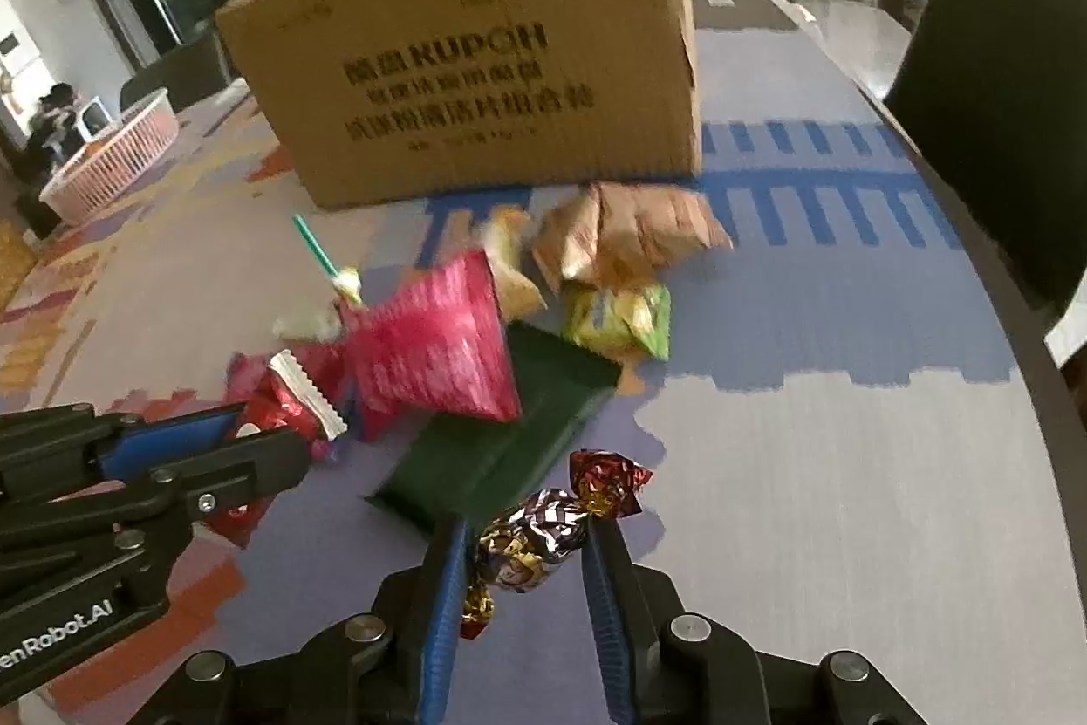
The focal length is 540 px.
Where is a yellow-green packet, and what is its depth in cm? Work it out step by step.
Location: (611, 322)
Opposite edges: (567, 316), (669, 322)
Span in pixels = √((669 - 567)² + (322 - 316)²) = 102 px
Real span ≈ 3.9 cm
Distance = focal length × real span / span in pixels = 540 × 3.9 / 102 = 20.6 cm
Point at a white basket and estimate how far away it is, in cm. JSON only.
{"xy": [92, 181], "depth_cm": 50.5}
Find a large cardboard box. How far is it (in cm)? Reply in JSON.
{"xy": [509, 38], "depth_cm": 19.9}
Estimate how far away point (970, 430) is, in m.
0.143
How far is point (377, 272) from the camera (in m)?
0.265
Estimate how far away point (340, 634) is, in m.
0.073
